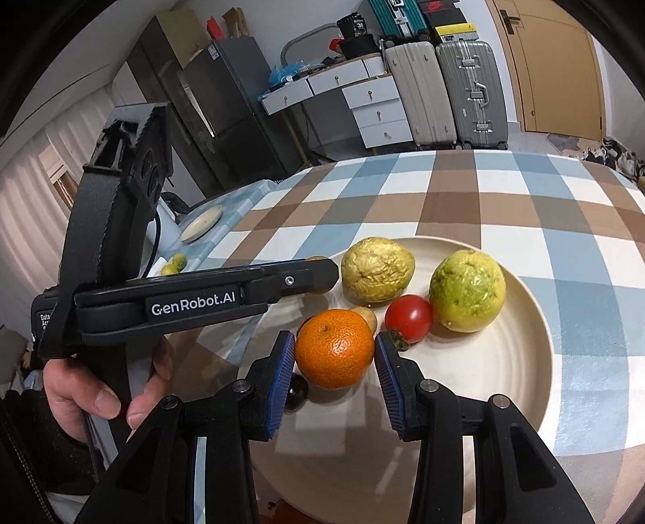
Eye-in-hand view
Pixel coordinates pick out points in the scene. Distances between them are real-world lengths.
How long would a straight line from the spot at pixel (215,263) to the spot at pixel (382,150) be?
Answer: About 186.3 cm.
In terms of depth, which comes first from the camera: the spot at pixel (382,150) or the spot at pixel (215,263)?
Answer: It's the spot at pixel (215,263).
Need depth of the spot at pixel (351,73) from the camera.
Answer: Roughly 130.4 cm from the viewpoint.
Find the depth of the spot at pixel (165,377).
Answer: The depth is 10.5 cm.
In terms of distance to the camera, which is greater: the spot at pixel (276,209) or the spot at pixel (371,98)?
Answer: The spot at pixel (371,98) is the farther one.
